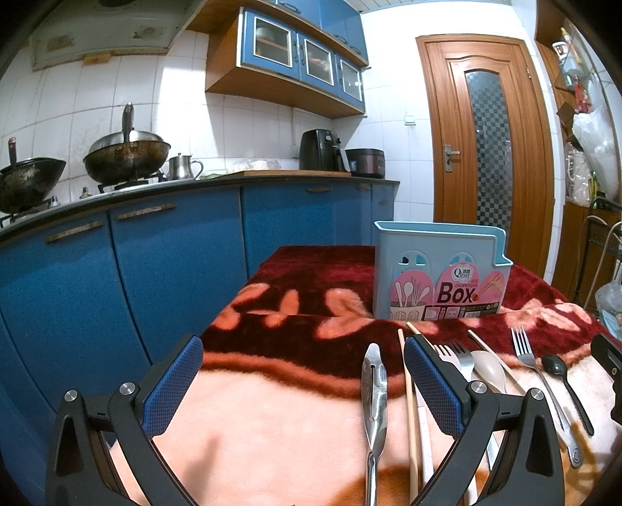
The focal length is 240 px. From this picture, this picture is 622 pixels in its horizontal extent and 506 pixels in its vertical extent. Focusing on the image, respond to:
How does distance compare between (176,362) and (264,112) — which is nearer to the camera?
(176,362)

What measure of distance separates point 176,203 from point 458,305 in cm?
61.7

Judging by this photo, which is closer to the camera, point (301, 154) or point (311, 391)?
point (311, 391)

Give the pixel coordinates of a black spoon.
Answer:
[560, 369]

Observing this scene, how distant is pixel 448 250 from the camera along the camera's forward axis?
9.00 inches

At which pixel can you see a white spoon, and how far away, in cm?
[490, 368], 15.0 cm

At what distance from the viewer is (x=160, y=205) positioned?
0.491 meters

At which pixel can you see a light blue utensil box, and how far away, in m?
(439, 268), 0.237 m

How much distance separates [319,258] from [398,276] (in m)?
0.262

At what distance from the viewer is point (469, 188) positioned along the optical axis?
121.7 centimetres

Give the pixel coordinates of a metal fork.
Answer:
(524, 350)

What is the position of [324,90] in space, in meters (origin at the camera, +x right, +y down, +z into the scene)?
(0.106, -1.015, 1.111)

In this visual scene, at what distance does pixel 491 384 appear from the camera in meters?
0.136

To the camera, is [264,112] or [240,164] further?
[264,112]

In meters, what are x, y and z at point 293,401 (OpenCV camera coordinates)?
(-0.009, 0.102, 0.162)

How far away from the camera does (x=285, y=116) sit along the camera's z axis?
1.331m

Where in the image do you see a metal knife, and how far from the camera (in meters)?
[374,389], 0.161 meters

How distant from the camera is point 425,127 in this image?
1266 mm

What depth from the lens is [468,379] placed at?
0.494 feet

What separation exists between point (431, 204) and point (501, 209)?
501mm

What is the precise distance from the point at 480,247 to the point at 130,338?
72.7 centimetres

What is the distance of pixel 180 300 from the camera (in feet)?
1.917
